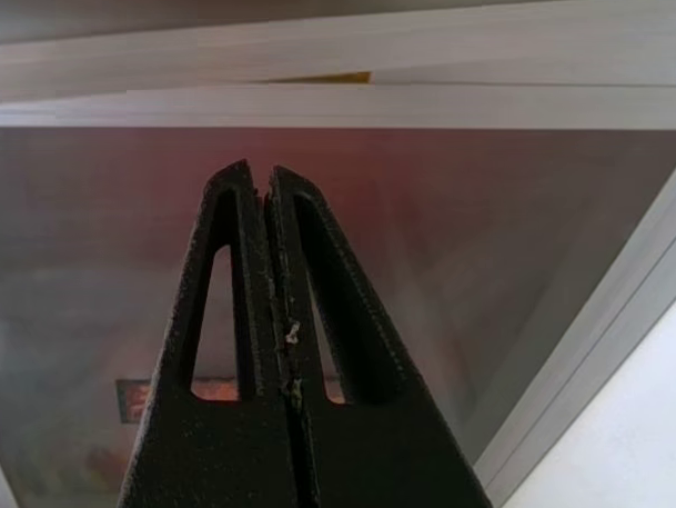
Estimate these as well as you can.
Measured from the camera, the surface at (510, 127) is 17.9 inches away.
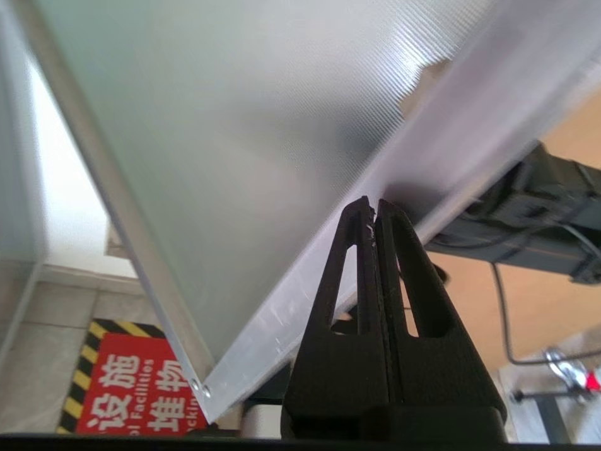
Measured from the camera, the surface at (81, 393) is 52.6 inches away.
